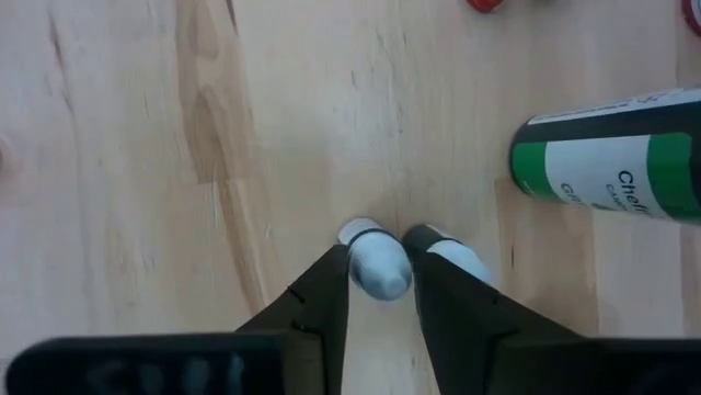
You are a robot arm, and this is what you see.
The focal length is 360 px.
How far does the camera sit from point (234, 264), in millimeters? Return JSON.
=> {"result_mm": 129}
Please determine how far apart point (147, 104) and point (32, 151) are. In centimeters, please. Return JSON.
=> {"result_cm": 3.9}
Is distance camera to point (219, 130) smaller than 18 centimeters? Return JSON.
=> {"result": true}
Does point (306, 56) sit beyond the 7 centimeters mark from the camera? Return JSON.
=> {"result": true}
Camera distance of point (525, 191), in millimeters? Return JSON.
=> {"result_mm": 140}
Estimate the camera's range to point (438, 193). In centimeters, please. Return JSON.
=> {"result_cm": 13.8}
